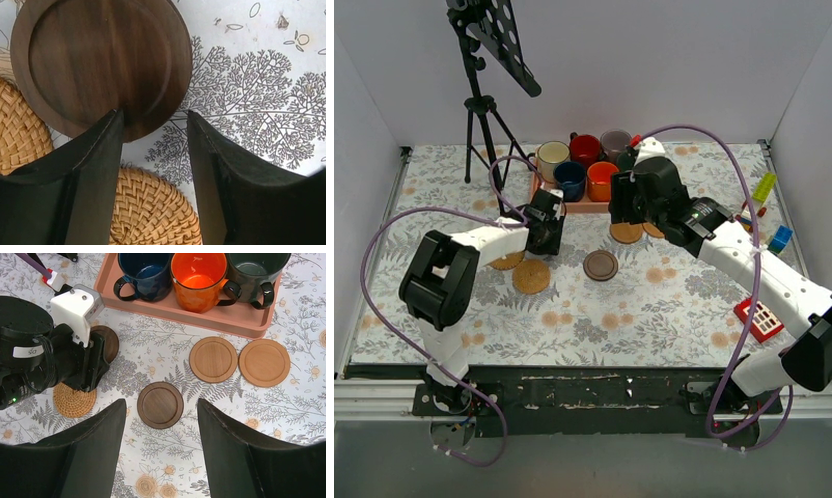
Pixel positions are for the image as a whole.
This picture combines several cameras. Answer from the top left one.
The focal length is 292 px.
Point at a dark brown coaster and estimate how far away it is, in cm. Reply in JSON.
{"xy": [101, 49], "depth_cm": 14.1}
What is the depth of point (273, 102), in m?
0.155
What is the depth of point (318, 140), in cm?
16.2
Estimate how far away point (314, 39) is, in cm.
14.5
